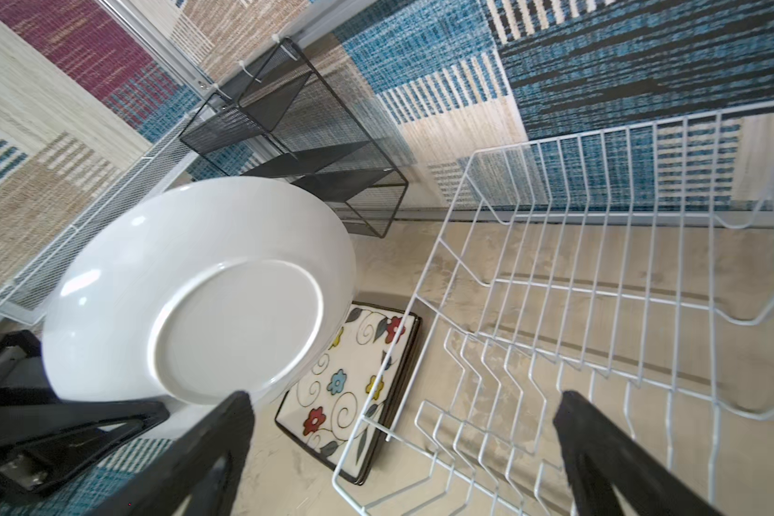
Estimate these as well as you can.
Tell me how far the end effector's fingertips are from the dish rack seen at 634,294. Tell me briefly.
Answer:
roughly 39.2 centimeters
